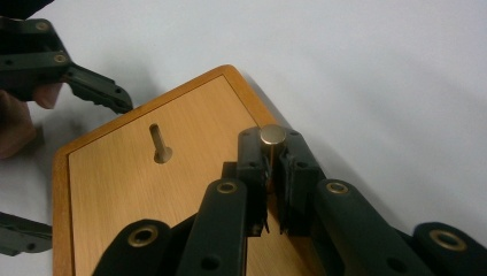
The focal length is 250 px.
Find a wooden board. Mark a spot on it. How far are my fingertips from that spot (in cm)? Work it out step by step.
Where the fingertips would meet: pixel (262, 152), depth ≈ 11.2 cm
Wooden board: pixel (115, 189), depth ≈ 11.5 cm
Forward = object depth − fingertip depth = 11.5 − 11.2 = 0.3 cm
Right of the fingertips ≈ -6.8 cm
Down from the fingertips ≈ 1.7 cm
Distance = √(forward² + right² + down²) = √(0.3² + (-6.8)² + 1.7²) = 7.0 cm
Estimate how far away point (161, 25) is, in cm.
24.0
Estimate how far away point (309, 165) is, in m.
0.074
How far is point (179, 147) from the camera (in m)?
0.121
